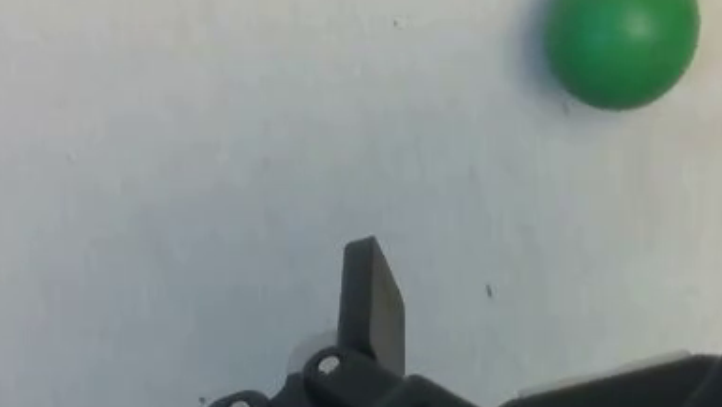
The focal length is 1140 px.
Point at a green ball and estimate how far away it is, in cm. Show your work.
Pixel: (623, 21)
Edge pixels: (553, 4), (695, 52)
Size in the image = sqrt((695 - 553)**2 + (52 - 4)**2) = 150 px
Physical size ~ 4.1 cm
Distance = focal length * physical size / size in the image = 1140 * 4.1 / 150 = 31.2 cm
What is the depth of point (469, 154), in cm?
36.8
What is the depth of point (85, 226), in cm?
38.2
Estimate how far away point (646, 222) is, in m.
0.38
